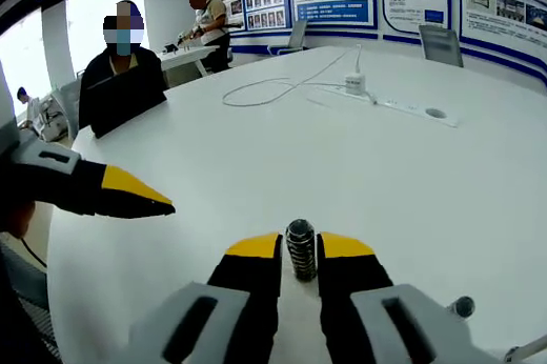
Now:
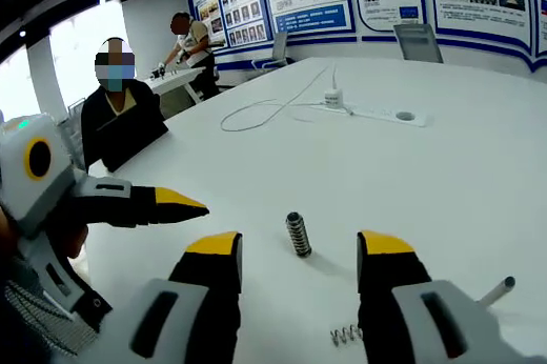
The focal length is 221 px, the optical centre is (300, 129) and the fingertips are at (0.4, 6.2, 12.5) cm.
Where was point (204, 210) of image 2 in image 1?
[167, 206]
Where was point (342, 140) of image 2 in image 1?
[362, 129]
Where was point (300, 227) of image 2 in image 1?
[307, 244]
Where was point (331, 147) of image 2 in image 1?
[349, 135]
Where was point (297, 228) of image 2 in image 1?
[302, 245]
